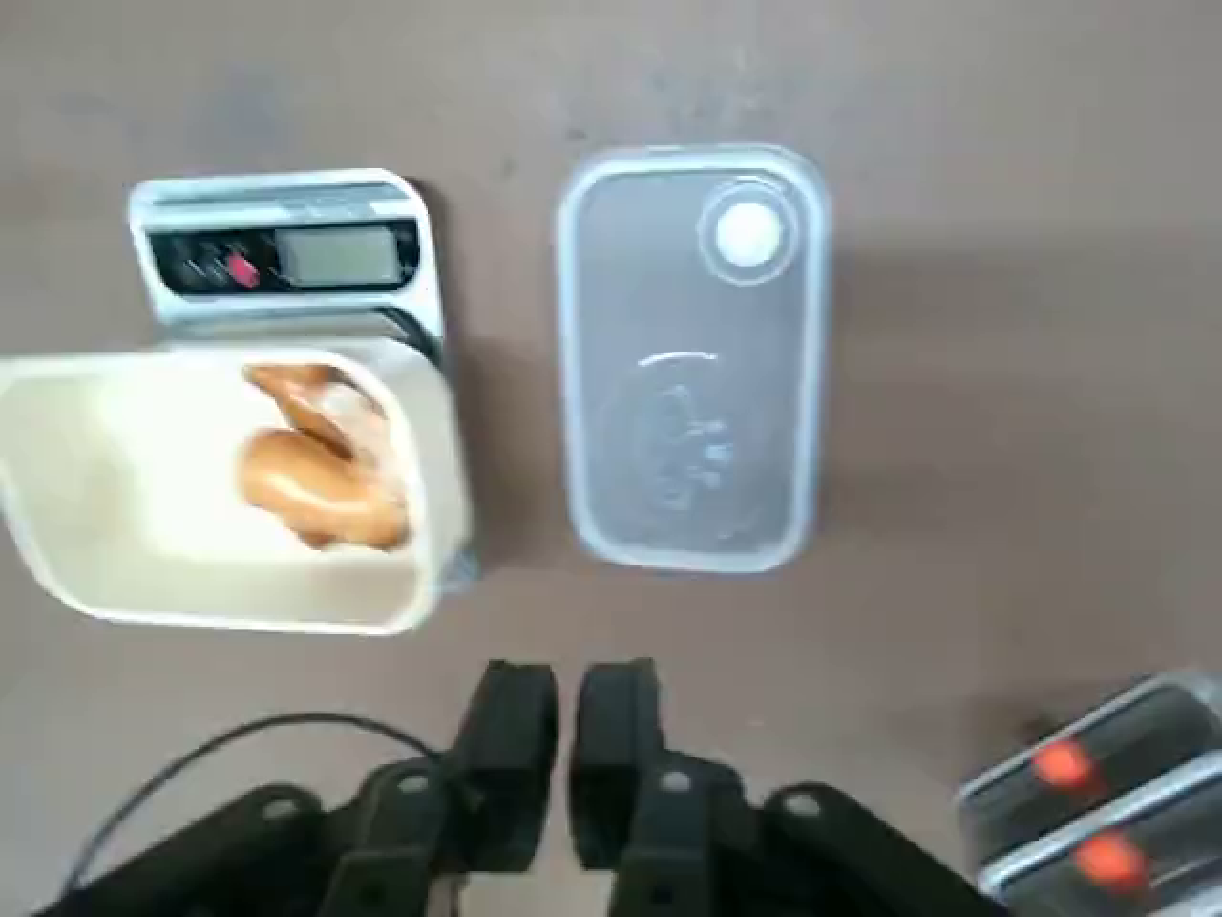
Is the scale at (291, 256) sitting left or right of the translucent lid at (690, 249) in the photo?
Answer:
Left.
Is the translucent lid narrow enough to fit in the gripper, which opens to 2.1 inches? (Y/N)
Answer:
N.
